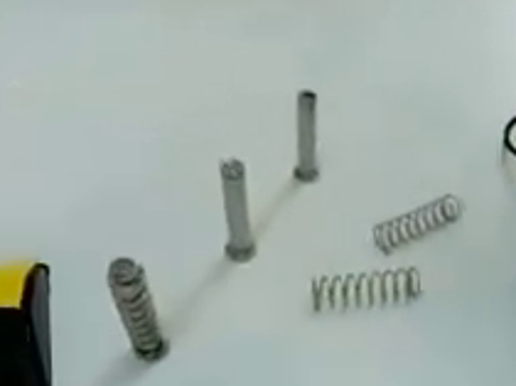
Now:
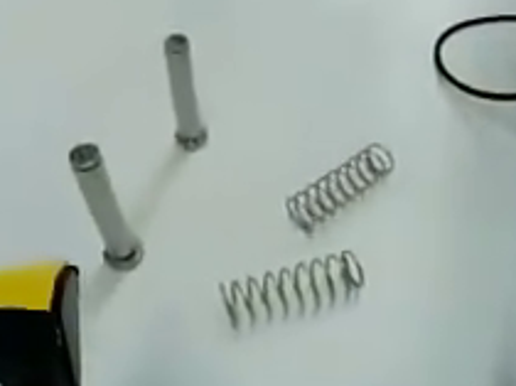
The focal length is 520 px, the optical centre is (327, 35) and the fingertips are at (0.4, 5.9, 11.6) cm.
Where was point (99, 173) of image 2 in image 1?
[240, 183]
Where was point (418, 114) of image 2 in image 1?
[488, 176]
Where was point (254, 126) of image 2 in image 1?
[357, 170]
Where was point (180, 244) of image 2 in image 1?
[285, 249]
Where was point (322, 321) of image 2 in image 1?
[387, 317]
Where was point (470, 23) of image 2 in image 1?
out of view
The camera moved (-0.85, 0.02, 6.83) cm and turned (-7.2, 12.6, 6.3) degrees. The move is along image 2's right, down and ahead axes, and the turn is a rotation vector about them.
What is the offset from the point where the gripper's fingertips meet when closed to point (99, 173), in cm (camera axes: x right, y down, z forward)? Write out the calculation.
Same point in image 1: (240, 183)
Lens distortion: too large to triangulate
Depth ~ 15.8 cm
Right of the camera ~ -7.6 cm
Down from the camera ~ 4.6 cm
Offset = (right, down, depth) - fingertips = (-7.6, 4.6, 15.8) - (0.4, 5.9, 11.6) = (-8.0, -1.3, 4.2) cm
Between the fingers? no
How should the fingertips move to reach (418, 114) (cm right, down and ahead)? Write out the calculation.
Same point in image 1: (488, 176)
Lens distortion: too large to triangulate
Depth ~ 27.1 cm
Right of the camera ~ 4.9 cm
Down from the camera ~ 4.2 cm
Offset = (right, down, depth) - fingertips = (4.9, 4.2, 27.1) - (0.4, 5.9, 11.6) = (4.5, -1.7, 15.5) cm
Between the fingers? no
